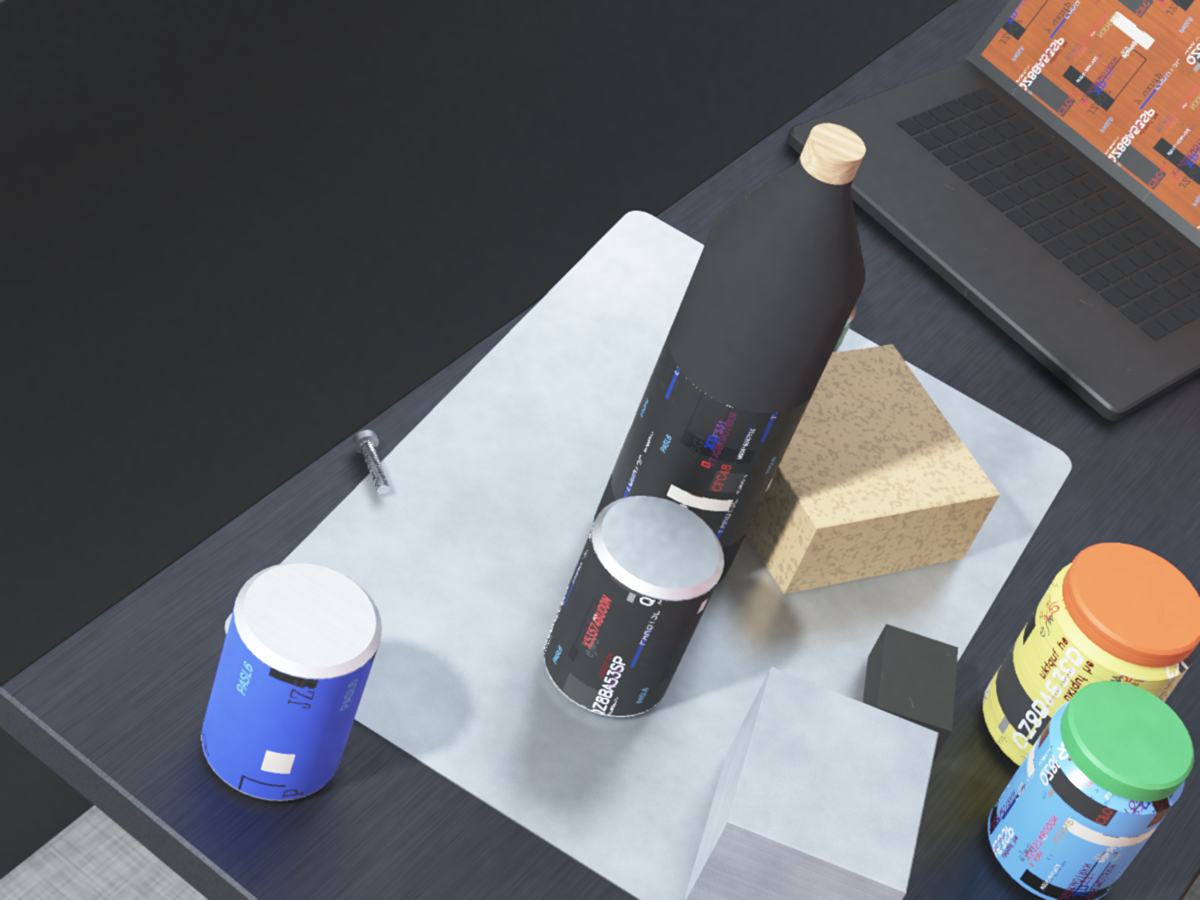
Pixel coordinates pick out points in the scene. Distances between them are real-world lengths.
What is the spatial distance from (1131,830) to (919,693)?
15.1cm

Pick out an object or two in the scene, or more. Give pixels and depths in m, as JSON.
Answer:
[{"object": "laptop", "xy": [1056, 186], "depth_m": 1.797}, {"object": "jar", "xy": [1091, 792], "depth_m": 1.256}]

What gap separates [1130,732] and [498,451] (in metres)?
0.417

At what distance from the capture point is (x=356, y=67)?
1668 mm

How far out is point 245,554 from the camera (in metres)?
1.335

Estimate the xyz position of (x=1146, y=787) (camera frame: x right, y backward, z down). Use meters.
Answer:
(0.287, -1.246, 0.177)

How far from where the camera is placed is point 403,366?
2091 mm

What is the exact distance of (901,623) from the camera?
56.70 inches

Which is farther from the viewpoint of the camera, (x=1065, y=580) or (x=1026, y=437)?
(x=1026, y=437)

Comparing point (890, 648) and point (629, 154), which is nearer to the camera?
point (890, 648)

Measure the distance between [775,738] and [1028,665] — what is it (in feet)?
0.626

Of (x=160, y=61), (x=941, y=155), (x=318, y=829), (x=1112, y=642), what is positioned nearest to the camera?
(x=318, y=829)

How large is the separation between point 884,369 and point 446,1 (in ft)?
1.497

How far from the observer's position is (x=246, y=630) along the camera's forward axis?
115.5 centimetres

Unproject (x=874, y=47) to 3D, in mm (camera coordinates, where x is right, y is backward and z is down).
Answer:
(315, -2716, -461)

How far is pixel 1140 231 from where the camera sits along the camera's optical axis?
1788 millimetres

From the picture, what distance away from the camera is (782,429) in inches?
51.98

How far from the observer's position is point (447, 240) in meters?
2.000
